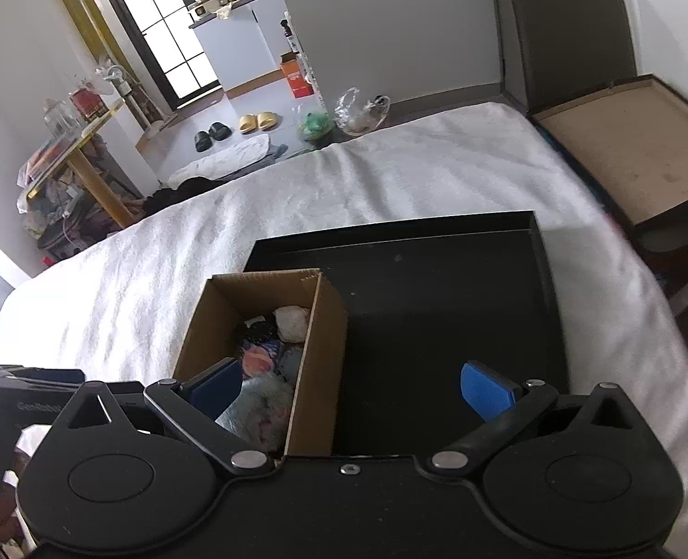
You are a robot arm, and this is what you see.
From the camera, how far is the spot at pixel column 109, row 192?
roughly 104.0 cm
What's the distance from my viewpoint to the spot at pixel column 546, row 409?
roughly 7.0 cm
Estimate the camera's range to the spot at pixel column 284, row 132.
roughly 164.3 cm
How much distance separates the camera from the spot at pixel column 107, row 284?
roughly 63.1 cm
Is the spot at pixel column 423, row 13 less than 200 cm out from the lens? Yes or no?
yes
Camera-to-spot at pixel column 346, row 61 range?
roughly 122.8 cm
Estimate the camera's range to the spot at pixel column 190, row 17.
roughly 197.7 cm
